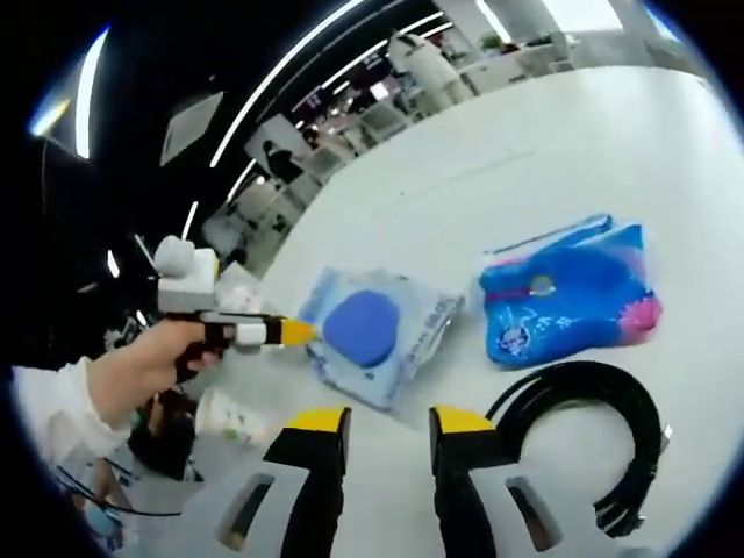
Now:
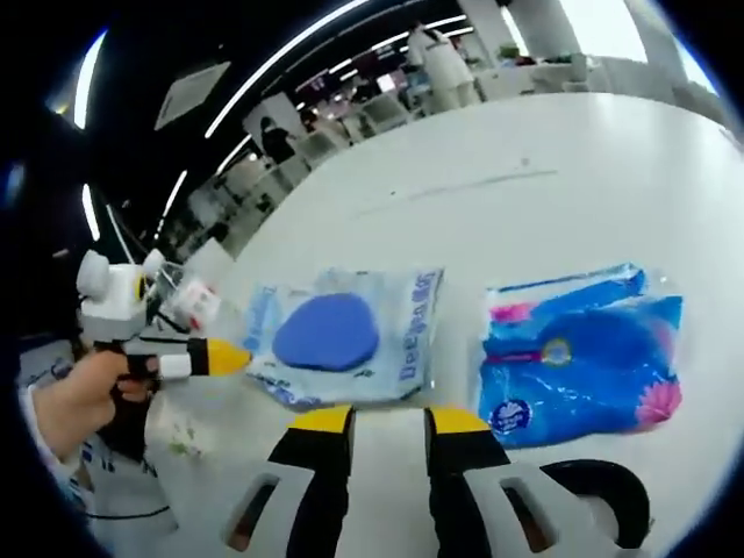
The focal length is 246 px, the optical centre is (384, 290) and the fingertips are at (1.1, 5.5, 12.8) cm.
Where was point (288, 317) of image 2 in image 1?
[336, 307]
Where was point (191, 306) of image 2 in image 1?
[237, 307]
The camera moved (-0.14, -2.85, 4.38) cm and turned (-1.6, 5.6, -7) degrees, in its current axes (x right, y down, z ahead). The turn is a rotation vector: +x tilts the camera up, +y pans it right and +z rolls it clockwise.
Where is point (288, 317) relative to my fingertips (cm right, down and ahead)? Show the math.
In image 1: (336, 307)
Lens distortion: too large to triangulate
Estimated depth: about 24.3 cm
Right of the camera: about -10.1 cm
Down from the camera: about 2.8 cm
Offset = (right, down, depth) - fingertips = (-10.1, 2.8, 24.3) - (1.1, 5.5, 12.8) = (-11.2, -2.7, 11.5) cm
Is that point where the fingertips would close? no
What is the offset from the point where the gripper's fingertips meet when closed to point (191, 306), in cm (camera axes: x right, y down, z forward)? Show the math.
In image 1: (237, 307)
Lens distortion: too large to triangulate
Estimated depth: about 22.2 cm
Right of the camera: about -22.7 cm
Down from the camera: about 1.8 cm
Offset = (right, down, depth) - fingertips = (-22.7, 1.8, 22.2) - (1.1, 5.5, 12.8) = (-23.8, -3.7, 9.4) cm
Is that point where the fingertips would close? no
